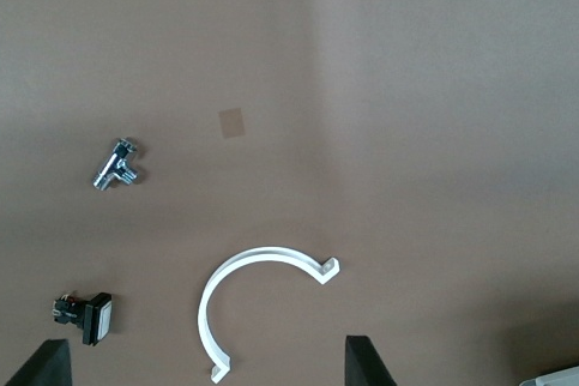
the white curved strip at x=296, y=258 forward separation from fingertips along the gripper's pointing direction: 348 millimetres
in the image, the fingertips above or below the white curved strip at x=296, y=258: below
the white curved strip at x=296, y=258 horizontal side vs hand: right
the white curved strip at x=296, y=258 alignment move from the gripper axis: right: 73 millimetres, down: 66 millimetres
